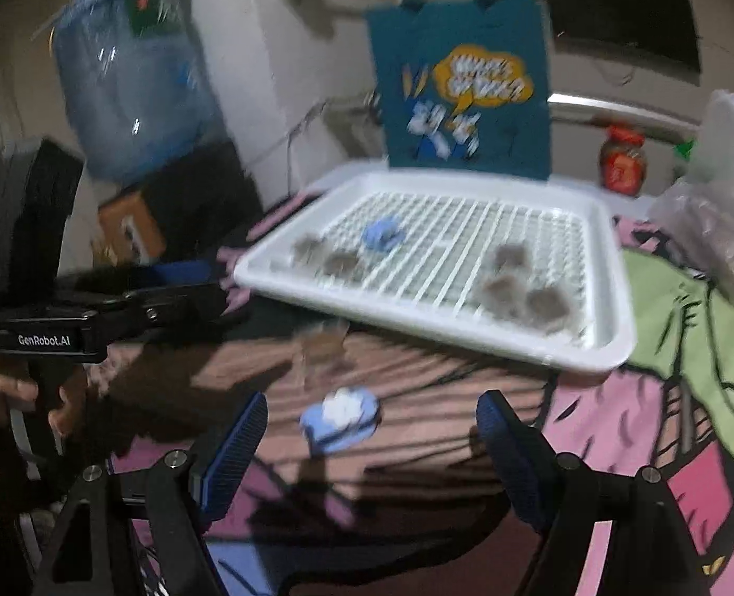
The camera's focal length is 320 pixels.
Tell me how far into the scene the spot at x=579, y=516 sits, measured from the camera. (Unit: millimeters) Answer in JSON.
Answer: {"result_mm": 47}
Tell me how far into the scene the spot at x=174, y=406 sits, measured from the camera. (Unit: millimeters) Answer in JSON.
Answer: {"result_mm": 205}
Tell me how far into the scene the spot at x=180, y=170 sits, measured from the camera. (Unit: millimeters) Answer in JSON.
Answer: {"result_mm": 428}
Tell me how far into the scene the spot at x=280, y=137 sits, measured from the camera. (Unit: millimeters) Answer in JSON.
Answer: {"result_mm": 522}
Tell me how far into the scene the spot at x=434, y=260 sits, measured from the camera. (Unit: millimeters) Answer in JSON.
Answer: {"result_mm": 272}
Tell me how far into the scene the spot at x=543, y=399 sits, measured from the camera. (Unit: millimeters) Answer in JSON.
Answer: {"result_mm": 163}
